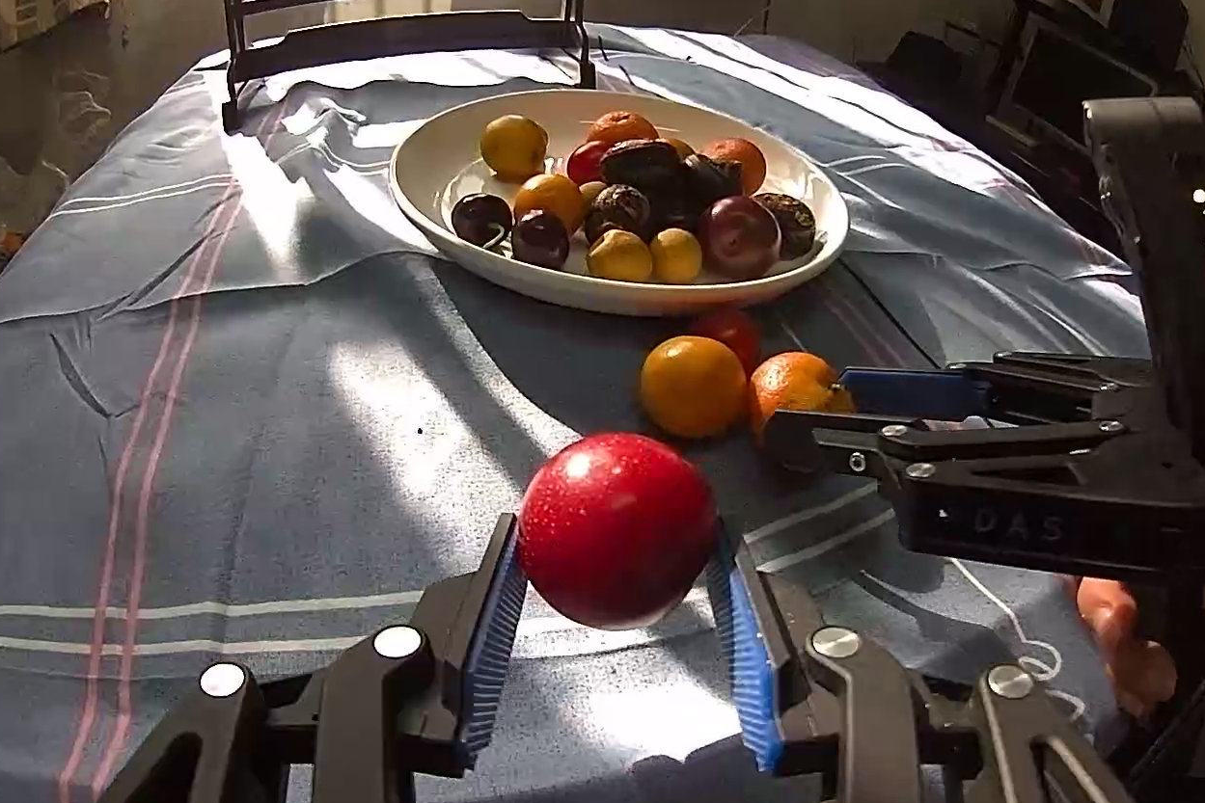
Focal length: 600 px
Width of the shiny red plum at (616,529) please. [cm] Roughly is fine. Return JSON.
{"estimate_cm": 4}

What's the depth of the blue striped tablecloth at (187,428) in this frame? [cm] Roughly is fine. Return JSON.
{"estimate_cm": 19}

